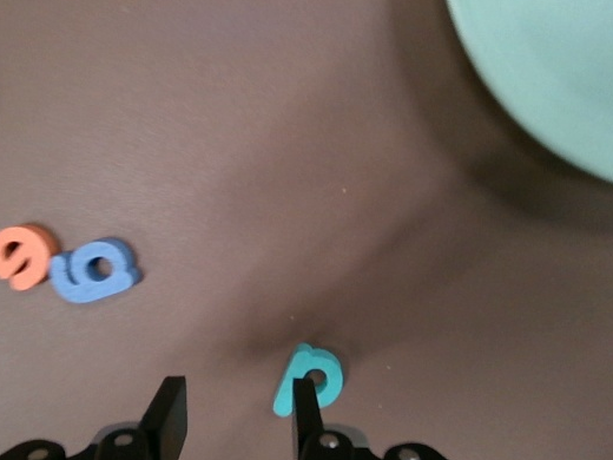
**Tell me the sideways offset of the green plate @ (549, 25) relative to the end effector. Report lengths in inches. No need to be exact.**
right: 5 inches

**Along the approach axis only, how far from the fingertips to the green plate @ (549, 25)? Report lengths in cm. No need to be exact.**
around 2 centimeters

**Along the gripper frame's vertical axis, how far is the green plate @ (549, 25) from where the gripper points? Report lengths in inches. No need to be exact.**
up: 5 inches

